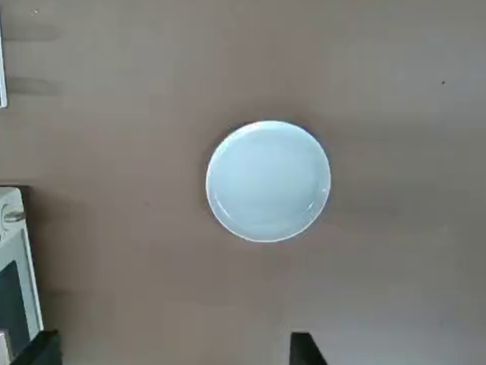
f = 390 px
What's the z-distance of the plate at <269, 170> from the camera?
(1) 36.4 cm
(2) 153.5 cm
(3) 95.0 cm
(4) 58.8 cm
4
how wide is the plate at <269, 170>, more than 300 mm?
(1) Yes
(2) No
2
